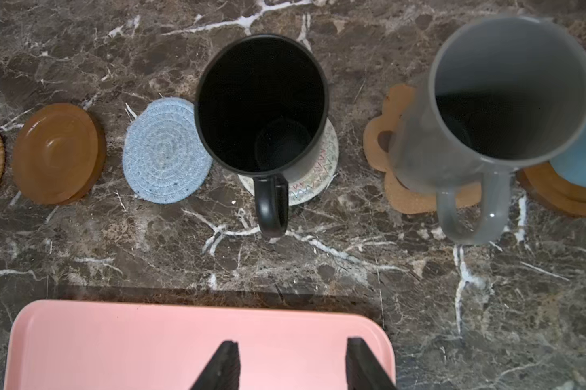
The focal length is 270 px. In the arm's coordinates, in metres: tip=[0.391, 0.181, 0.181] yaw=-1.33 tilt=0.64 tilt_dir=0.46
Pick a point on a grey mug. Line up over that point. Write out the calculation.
Grey mug: at (499, 109)
Spot straight below the gripper: (318, 285)
Error right in the picture ≈ 0.139 m
Error up in the picture ≈ 0.127 m
Picture right, in the arm's axes = (cos(yaw), sin(yaw)) = (cos(-1.33), sin(-1.33)) = (0.238, -0.971)
Picture up, in the arm's axes = (-sin(yaw), cos(yaw)) = (0.971, 0.238)
Move = error right × picture right + error up × picture up = 0.139 × (0.238, -0.971) + 0.127 × (0.971, 0.238) = (0.156, -0.105) m
New position = tip + move = (0.391, 0.181) + (0.156, -0.105) = (0.547, 0.076) m
Distance to move = √(0.156² + (-0.105)²) = 0.188 m
Lined up before the move (within 0.02 m)? 0.188 ≥ 0.02, so no
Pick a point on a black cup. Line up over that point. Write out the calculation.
Black cup: at (262, 93)
Spot straight below the gripper: (318, 285)
Error right in the picture ≈ -0.039 m
Error up in the picture ≈ 0.154 m
Picture right, in the arm's axes = (cos(yaw), sin(yaw)) = (cos(-1.33), sin(-1.33)) = (0.238, -0.971)
Picture up, in the arm's axes = (-sin(yaw), cos(yaw)) = (0.971, 0.238)
Move = error right × picture right + error up × picture up = -0.039 × (0.238, -0.971) + 0.154 × (0.971, 0.238) = (0.140, 0.075) m
New position = tip + move = (0.391, 0.181) + (0.140, 0.075) = (0.531, 0.256) m
Distance to move = √(0.140² + 0.075²) = 0.159 m
Lined up before the move (within 0.02 m)? 0.159 ≥ 0.02, so no
